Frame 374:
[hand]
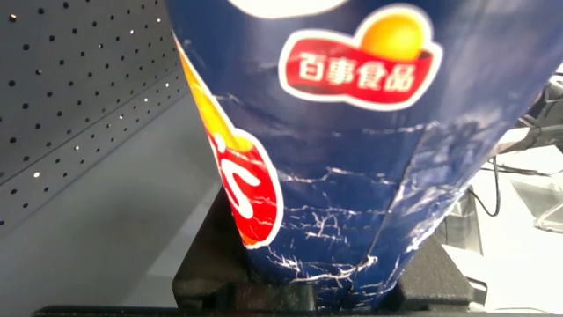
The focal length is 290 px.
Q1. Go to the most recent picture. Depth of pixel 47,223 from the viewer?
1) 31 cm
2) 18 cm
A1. 1

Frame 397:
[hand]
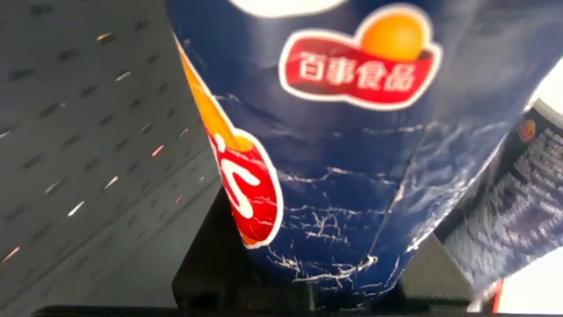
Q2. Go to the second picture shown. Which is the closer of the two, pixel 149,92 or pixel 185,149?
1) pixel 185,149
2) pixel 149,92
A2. 2

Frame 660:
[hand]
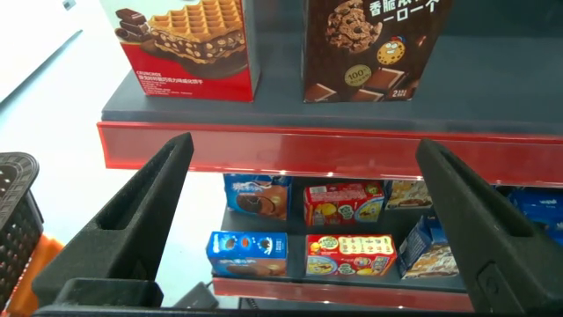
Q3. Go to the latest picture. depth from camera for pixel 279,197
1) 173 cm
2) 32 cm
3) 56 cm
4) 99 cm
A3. 3

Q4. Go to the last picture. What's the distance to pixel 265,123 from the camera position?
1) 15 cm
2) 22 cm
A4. 2

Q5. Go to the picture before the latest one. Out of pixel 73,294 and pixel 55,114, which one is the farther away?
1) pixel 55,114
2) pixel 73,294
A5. 2

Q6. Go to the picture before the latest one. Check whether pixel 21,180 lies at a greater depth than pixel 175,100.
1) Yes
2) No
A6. 2

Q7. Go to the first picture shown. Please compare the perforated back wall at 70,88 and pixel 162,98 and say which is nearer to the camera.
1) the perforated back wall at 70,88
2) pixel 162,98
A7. 1

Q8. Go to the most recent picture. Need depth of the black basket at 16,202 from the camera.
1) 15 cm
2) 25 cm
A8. 2

